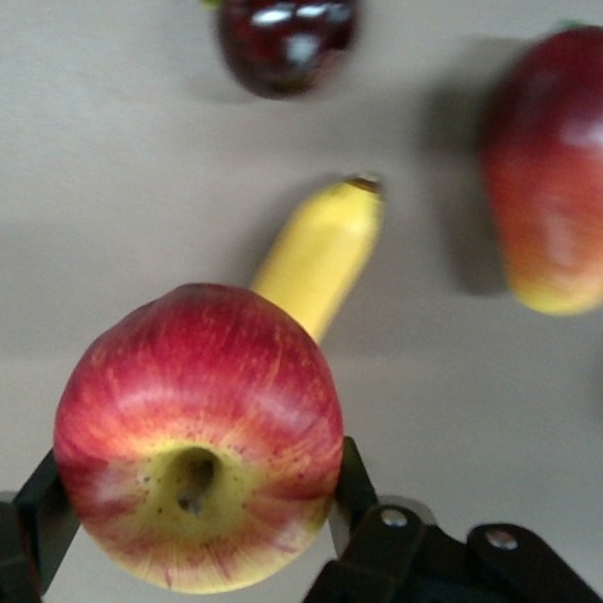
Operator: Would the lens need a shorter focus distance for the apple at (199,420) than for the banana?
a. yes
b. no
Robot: a
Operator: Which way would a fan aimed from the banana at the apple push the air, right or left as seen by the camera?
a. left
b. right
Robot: a
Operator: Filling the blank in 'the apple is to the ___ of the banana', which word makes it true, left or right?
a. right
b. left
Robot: b
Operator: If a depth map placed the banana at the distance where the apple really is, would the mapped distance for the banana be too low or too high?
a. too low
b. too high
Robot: a
